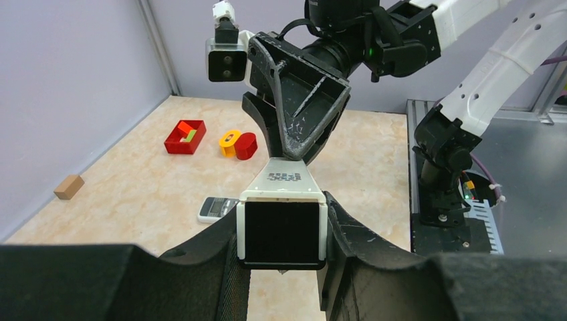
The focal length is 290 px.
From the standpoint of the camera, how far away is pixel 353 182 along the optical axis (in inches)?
22.54

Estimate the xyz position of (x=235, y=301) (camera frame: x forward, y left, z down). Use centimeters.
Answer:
(9.6, 1.8, 4.7)

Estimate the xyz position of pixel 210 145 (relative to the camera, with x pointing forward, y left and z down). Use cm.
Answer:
(69.8, 18.8, -3.7)

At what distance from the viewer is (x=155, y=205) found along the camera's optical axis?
0.564m

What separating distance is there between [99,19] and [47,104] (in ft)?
0.804

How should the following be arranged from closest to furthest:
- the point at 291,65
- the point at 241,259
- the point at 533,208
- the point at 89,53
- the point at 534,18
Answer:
the point at 241,259 < the point at 291,65 < the point at 534,18 < the point at 533,208 < the point at 89,53

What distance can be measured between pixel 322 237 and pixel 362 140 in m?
0.603

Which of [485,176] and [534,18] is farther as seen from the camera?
[485,176]

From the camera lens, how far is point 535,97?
68.6cm

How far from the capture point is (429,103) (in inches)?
29.92

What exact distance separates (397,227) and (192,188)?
1.309ft

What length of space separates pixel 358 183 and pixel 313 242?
1.617 feet

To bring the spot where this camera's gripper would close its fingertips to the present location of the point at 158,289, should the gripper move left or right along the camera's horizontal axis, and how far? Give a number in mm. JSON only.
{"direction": "left", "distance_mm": 18}

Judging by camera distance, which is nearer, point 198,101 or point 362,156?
point 362,156

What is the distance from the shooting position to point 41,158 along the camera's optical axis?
1.957ft

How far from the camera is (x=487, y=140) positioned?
63.4 cm

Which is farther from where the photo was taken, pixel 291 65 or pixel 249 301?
pixel 249 301

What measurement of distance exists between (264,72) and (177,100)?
71.6 cm

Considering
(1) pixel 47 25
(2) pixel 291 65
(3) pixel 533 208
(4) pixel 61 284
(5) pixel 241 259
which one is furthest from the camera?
(1) pixel 47 25

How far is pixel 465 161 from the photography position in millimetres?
448

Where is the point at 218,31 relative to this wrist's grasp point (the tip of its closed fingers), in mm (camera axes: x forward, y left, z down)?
(138, 70, -149)

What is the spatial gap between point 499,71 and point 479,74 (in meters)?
0.025

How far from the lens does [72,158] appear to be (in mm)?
660

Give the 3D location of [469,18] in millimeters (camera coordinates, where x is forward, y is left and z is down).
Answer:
(318, -201, -158)

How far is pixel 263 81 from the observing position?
289mm

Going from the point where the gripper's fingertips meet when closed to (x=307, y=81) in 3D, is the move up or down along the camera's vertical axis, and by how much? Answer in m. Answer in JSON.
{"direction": "up", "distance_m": 0.088}

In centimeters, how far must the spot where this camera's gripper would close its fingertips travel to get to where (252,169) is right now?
47.9
